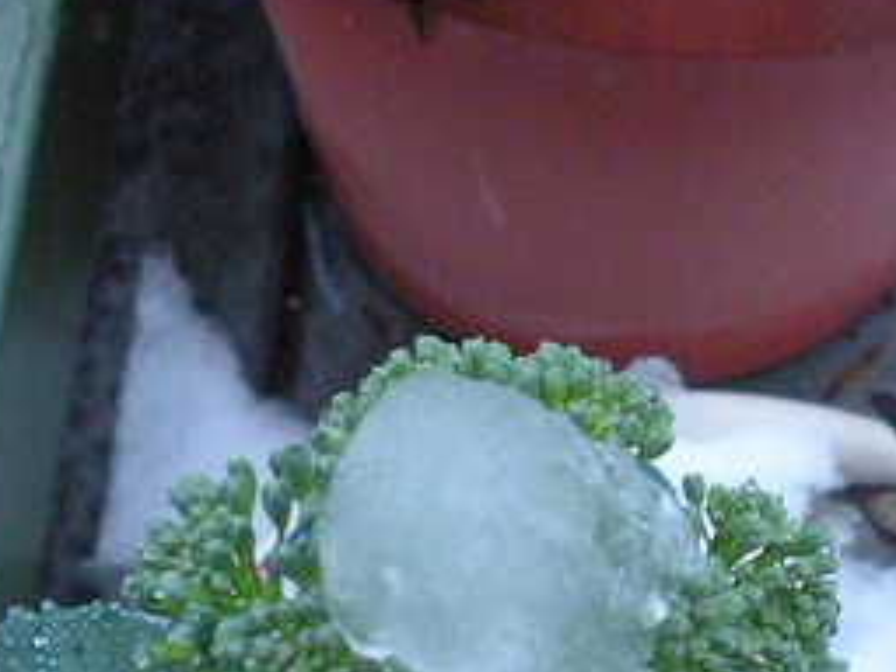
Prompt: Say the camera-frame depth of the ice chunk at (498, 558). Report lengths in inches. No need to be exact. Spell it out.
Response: fifteen inches

